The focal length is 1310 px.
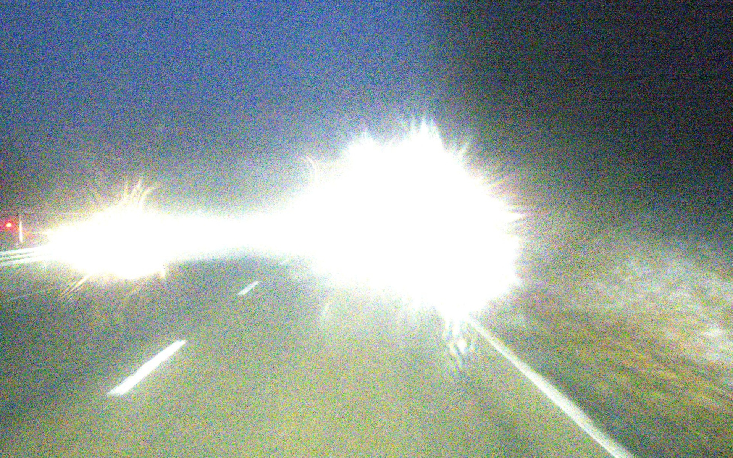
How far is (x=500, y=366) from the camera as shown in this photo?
12.5 meters

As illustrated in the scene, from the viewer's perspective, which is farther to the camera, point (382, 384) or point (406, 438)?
point (382, 384)

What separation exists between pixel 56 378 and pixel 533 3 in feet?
72.9

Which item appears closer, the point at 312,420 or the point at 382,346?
the point at 312,420

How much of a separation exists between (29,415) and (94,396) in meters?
0.97

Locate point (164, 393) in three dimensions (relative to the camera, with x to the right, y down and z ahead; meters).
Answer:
(-1.63, 1.37, 10.67)

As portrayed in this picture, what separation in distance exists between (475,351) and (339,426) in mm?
5103

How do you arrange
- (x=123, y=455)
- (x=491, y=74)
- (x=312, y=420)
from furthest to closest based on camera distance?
(x=491, y=74), (x=312, y=420), (x=123, y=455)

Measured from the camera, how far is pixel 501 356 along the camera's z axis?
1339cm

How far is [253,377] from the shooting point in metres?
11.8

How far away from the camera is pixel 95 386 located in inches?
437

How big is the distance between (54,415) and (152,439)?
1383 mm

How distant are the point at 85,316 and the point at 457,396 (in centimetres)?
883

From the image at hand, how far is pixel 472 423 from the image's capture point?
939cm

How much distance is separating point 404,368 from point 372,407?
246 centimetres

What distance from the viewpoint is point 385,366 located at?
494 inches

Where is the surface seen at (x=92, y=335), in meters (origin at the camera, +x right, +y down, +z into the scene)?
(-3.18, 1.29, 15.29)

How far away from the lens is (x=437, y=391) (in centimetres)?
1093

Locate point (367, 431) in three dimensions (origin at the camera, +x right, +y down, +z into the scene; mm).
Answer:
(24, 1417, 8993)

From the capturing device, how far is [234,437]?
28.6 feet

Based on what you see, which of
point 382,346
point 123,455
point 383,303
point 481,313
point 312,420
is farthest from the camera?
point 383,303

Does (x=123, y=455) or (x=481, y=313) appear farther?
(x=481, y=313)

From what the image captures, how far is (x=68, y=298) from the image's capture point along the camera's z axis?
21.4 m
